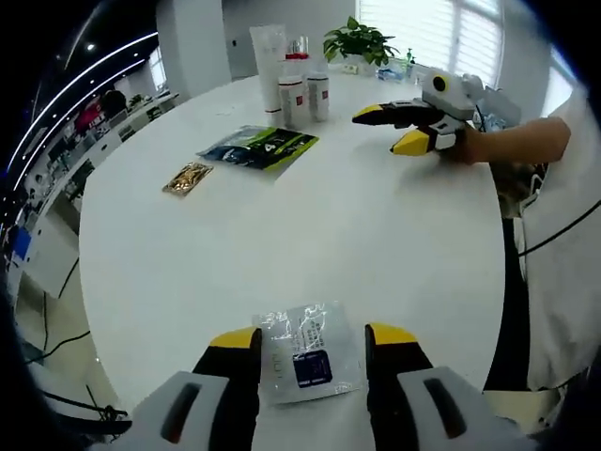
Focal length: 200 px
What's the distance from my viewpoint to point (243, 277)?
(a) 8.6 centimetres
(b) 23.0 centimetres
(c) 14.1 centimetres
(c) 14.1 centimetres
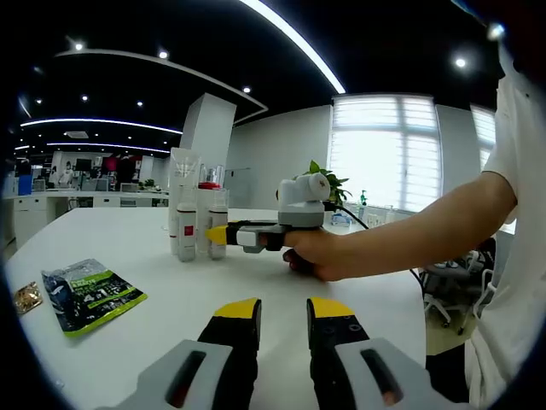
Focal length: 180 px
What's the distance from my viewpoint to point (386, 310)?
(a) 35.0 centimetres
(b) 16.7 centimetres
(b) 16.7 centimetres
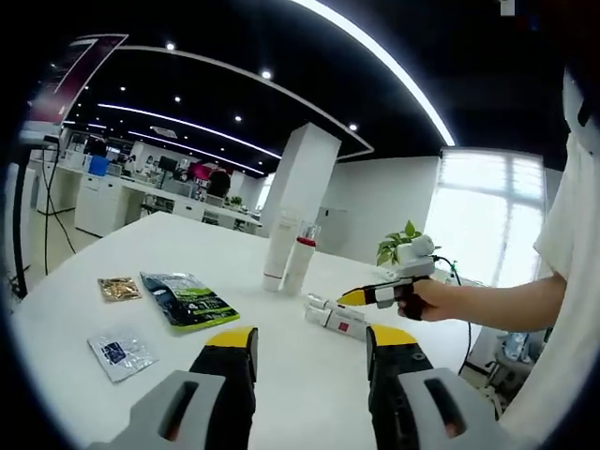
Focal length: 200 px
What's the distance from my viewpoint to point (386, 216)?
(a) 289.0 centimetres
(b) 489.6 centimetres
(a) 289.0 centimetres
